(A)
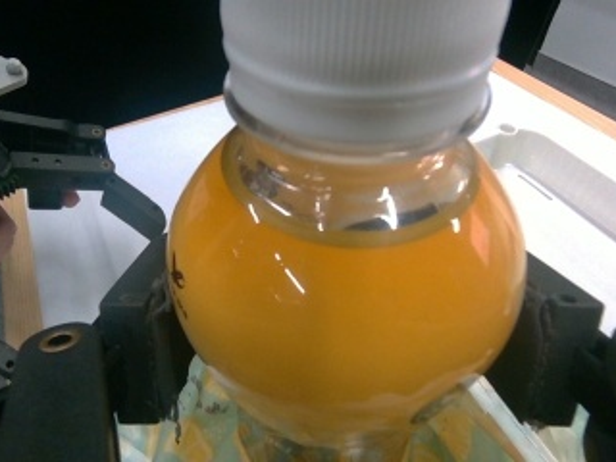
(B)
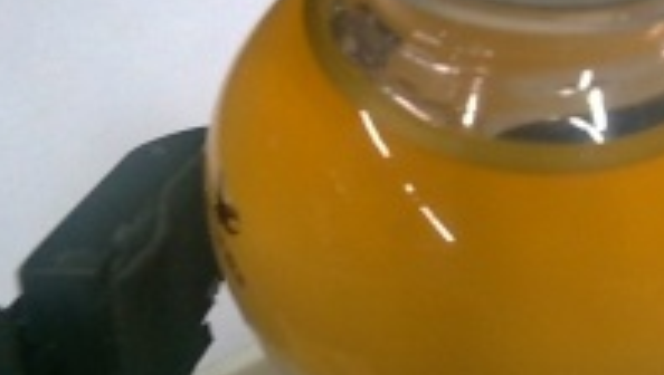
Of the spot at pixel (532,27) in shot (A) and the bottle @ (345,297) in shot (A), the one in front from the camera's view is the bottle @ (345,297) in shot (A).
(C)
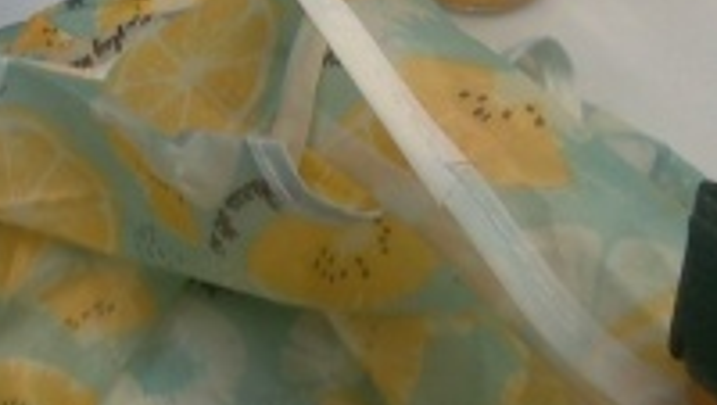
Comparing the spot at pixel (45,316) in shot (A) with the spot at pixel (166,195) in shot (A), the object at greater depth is the spot at pixel (166,195) in shot (A).
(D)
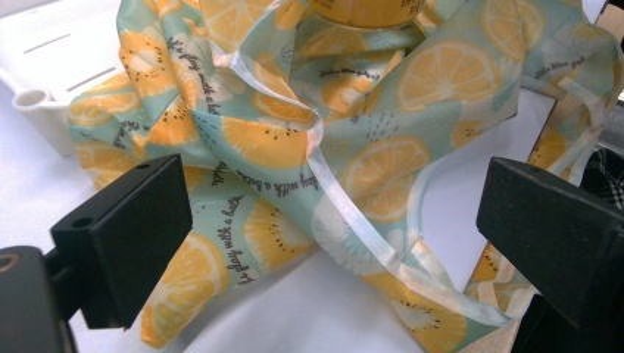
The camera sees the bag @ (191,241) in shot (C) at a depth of 16.3 centimeters.
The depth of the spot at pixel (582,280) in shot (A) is 29.2 centimeters.
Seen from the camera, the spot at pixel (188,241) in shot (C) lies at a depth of 16.4 centimeters.
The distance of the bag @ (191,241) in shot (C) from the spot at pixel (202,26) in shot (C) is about 5.1 centimeters.
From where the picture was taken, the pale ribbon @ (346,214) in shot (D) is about 12.7 centimeters away.
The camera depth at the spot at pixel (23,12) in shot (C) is 28.1 centimeters.
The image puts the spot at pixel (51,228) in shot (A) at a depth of 32.9 centimeters.
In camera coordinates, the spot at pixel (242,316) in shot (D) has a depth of 14.0 centimeters.
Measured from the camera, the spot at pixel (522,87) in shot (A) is 50.0 centimeters away.
